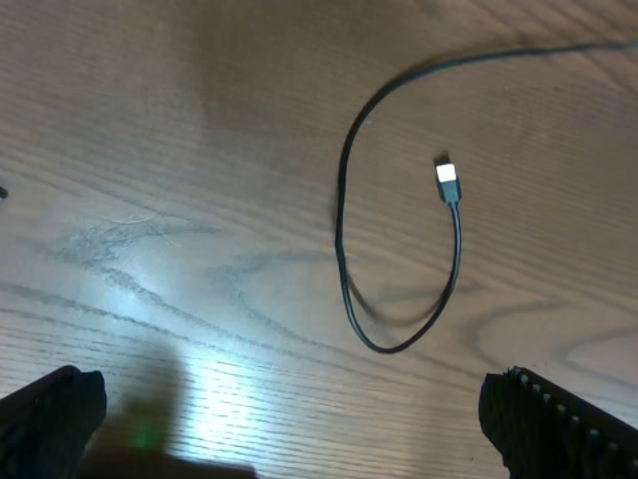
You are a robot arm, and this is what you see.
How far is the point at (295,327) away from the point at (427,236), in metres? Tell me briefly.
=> As the crow flies, the point at (295,327) to the point at (427,236) is 0.124m.
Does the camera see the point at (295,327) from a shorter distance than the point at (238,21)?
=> No.
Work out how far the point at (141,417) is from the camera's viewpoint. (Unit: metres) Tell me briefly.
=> Measured from the camera, the point at (141,417) is 0.313m away.
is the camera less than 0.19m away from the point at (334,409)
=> No.
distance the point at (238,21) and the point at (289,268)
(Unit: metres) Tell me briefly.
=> Going straight from the point at (238,21) to the point at (289,268) covers 0.169m.
